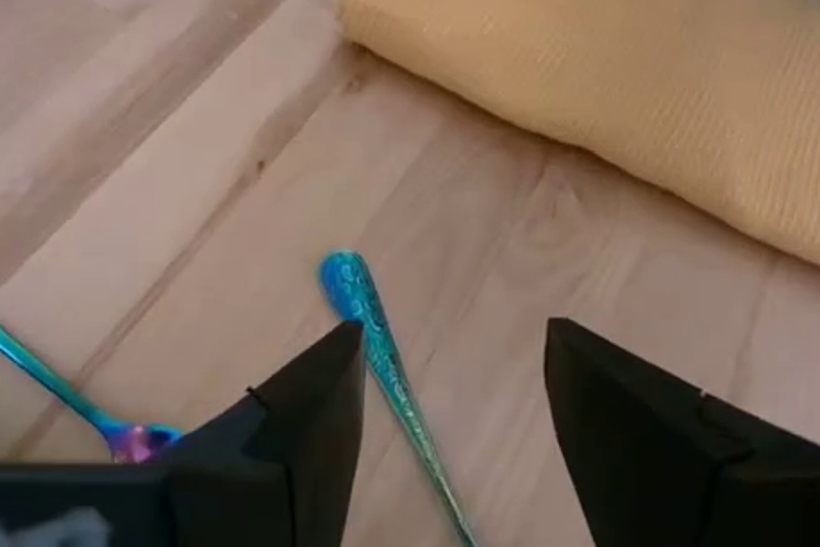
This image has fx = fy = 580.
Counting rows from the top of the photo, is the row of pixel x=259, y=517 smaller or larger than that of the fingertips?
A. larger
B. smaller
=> A
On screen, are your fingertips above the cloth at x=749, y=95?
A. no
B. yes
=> A
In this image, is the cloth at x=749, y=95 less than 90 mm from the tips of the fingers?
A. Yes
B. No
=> B
